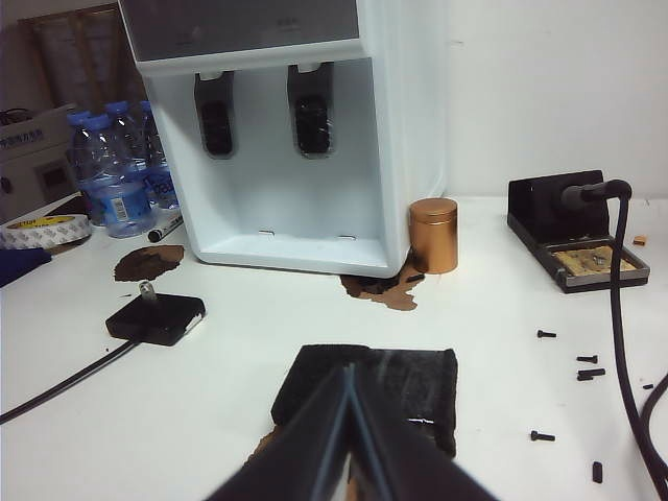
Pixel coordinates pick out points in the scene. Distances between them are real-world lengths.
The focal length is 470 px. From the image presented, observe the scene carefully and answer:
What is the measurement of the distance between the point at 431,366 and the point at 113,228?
0.536 m

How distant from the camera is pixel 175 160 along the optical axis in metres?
0.496

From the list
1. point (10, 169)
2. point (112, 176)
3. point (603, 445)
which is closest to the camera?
point (603, 445)

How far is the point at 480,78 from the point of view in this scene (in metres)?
0.608

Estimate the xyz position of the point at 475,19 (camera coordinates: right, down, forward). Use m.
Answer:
(0.165, -0.279, 0.580)

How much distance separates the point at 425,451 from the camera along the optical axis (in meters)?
0.066

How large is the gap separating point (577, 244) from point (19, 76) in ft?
6.728

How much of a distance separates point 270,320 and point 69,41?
1861 mm

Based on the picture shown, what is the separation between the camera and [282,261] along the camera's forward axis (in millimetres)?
502

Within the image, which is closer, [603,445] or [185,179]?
[603,445]

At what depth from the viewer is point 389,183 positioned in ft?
1.390

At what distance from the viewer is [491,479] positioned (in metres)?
0.269

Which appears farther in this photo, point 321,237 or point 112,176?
point 112,176

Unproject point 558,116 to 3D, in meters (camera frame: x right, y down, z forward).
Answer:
(0.274, -0.166, 0.598)

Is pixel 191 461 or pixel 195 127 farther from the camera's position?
pixel 195 127

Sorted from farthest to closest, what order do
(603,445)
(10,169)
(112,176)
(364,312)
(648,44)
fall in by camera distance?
(10,169)
(112,176)
(648,44)
(364,312)
(603,445)

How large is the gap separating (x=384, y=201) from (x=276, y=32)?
16.7 centimetres

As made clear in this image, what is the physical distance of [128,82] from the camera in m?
1.797

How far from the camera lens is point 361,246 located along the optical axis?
490 mm

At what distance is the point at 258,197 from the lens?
52.8 cm

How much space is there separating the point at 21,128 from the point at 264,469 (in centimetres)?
181.2

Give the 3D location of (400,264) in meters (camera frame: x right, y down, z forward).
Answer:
(0.058, 0.015, 0.458)

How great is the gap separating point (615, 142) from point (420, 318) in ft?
1.245
